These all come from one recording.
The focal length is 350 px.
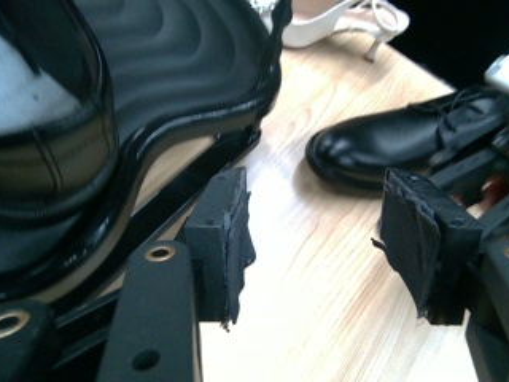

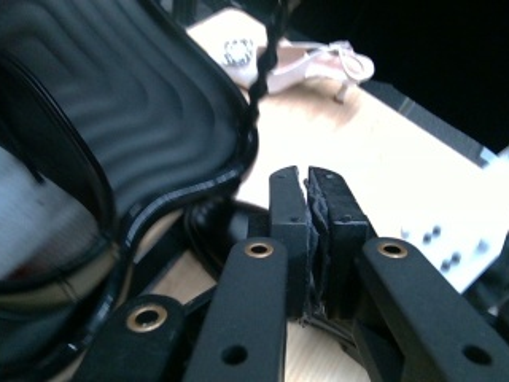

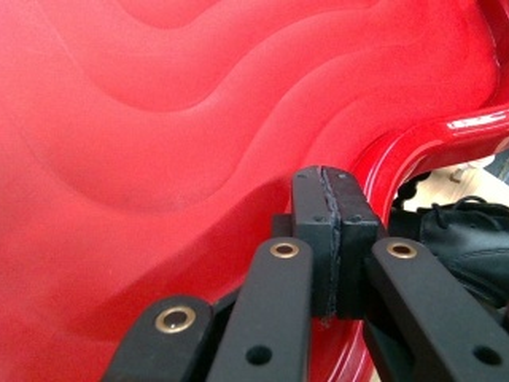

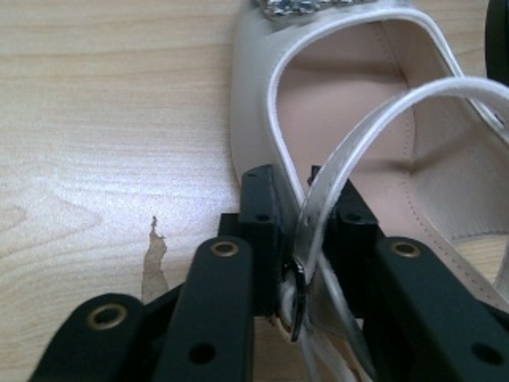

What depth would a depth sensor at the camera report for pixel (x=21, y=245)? 12.1 cm.
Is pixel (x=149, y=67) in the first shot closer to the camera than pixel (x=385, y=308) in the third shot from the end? No.
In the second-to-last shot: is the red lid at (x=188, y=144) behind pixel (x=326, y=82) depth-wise No.
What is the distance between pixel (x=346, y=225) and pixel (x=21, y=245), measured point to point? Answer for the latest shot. 11.1 cm.
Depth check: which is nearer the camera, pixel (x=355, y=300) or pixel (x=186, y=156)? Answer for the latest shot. Pixel (x=355, y=300).
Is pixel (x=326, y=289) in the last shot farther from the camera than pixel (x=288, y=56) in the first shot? No.
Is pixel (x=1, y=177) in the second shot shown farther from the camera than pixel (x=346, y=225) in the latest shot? Yes.
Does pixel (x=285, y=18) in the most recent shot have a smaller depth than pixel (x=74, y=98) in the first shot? Yes.
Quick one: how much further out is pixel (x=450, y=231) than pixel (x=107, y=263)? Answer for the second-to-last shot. 12.1 cm.
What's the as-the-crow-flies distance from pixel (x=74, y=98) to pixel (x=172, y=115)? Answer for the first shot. 7.1 cm.
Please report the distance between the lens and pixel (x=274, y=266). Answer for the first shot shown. 31.1 cm.
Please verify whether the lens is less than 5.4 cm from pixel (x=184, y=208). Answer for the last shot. No.
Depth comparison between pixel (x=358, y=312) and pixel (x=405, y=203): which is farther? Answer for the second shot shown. Pixel (x=405, y=203).
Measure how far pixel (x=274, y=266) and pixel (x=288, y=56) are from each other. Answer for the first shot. 29.5 cm.
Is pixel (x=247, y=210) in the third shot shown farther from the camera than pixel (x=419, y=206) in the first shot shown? Yes.
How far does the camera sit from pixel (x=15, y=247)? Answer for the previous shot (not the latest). 9.2 cm.
